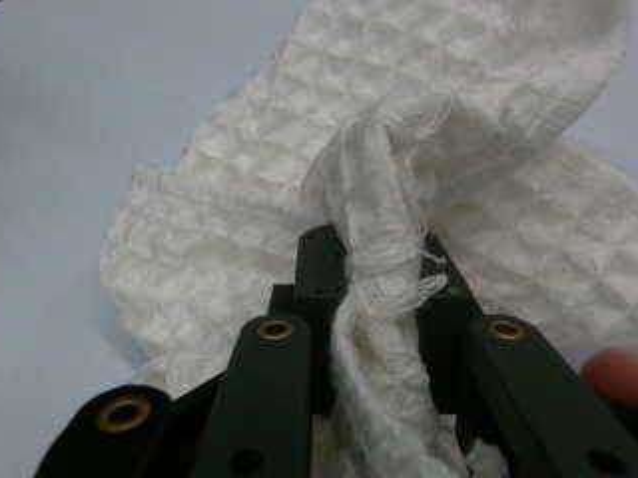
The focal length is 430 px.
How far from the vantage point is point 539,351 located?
6.5 centimetres

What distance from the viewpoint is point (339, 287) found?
0.274 ft

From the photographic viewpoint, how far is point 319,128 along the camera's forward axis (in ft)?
0.563

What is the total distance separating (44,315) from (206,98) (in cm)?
13.8

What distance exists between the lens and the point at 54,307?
0.171 metres

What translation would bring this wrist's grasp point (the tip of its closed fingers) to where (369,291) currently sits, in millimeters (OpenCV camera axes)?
(-2, 3, -32)

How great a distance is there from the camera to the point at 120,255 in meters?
0.159

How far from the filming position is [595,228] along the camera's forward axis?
12.4 centimetres

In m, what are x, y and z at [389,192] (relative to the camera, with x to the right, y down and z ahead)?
(0.014, -0.009, 0.084)

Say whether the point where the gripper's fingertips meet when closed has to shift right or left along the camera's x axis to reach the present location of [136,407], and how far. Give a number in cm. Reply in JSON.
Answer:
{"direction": "left", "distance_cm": 3.7}

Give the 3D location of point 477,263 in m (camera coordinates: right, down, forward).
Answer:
(0.049, 0.008, 0.132)

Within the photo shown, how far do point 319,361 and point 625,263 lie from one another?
0.093 metres

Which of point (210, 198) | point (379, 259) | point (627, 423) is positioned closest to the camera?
point (627, 423)

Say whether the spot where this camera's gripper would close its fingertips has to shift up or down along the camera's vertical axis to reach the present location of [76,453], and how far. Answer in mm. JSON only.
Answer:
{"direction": "down", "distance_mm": 19}

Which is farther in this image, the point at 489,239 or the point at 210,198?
the point at 210,198

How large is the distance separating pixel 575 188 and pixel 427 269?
2.96 inches

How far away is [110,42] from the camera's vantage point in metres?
0.290

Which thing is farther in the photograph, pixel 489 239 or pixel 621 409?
pixel 489 239

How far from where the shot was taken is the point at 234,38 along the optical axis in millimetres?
280

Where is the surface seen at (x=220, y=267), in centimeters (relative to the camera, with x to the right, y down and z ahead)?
(-3.4, 1.0, 14.9)

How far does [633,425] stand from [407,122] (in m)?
0.064

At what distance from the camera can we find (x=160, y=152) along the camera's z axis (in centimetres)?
21.9

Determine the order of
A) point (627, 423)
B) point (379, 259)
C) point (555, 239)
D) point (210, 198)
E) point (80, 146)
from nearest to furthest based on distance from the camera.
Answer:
point (627, 423), point (379, 259), point (555, 239), point (210, 198), point (80, 146)

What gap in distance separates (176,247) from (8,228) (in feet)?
0.332

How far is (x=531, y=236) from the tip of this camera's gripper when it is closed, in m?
0.055

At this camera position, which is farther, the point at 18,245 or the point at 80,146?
the point at 80,146

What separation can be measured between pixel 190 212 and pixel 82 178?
0.295ft
